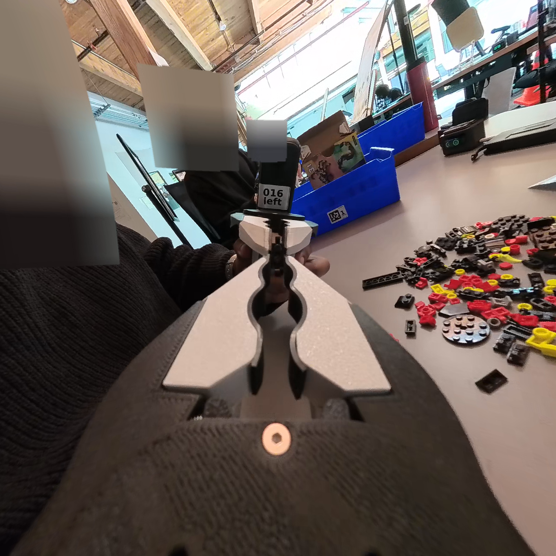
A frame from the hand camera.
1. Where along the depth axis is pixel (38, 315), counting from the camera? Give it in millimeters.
198 millimeters.
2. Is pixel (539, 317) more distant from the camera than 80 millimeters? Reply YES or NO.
YES.
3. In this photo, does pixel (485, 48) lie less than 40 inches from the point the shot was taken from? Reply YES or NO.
NO.
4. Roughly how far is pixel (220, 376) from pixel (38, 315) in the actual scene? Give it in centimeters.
22.8 centimeters.
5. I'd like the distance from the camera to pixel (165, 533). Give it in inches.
1.5 inches.
